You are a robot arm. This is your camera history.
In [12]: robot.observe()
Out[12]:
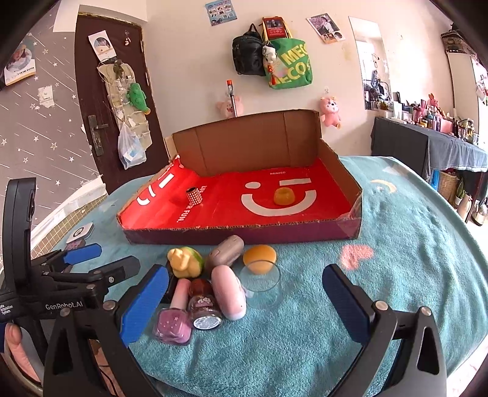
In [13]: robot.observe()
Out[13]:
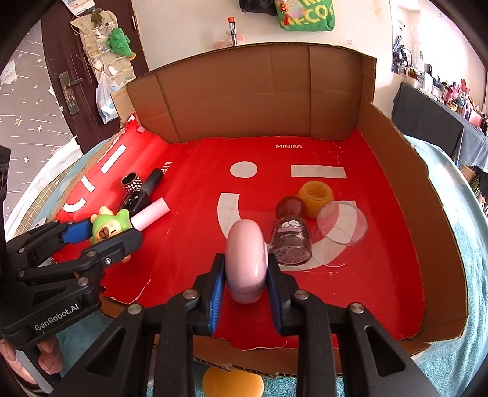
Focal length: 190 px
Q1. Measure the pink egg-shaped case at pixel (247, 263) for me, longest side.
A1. 5.3 centimeters.

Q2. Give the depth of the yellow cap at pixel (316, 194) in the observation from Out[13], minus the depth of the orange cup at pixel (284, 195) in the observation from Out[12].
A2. -14.3 centimeters.

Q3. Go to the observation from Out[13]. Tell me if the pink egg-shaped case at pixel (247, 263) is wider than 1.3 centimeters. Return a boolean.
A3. True

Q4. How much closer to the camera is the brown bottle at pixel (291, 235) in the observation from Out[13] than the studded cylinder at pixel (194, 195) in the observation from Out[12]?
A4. 23.0 centimeters.

